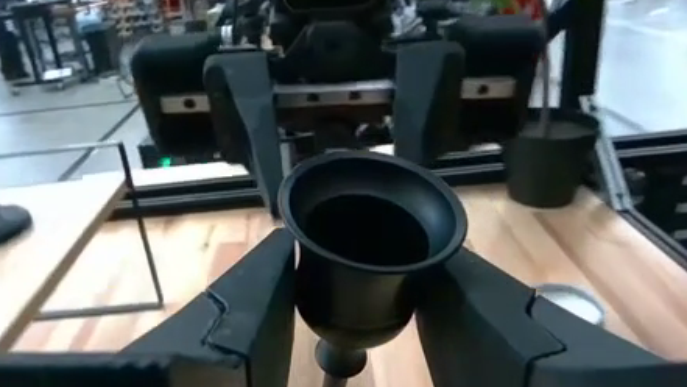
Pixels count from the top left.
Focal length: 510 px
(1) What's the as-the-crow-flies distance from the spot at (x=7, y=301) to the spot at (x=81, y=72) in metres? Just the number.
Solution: 5.206
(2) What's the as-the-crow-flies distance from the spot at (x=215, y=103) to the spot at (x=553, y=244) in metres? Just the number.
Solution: 0.474
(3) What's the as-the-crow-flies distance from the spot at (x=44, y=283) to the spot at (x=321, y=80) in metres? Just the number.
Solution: 0.228
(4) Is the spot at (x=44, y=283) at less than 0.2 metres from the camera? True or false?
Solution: False
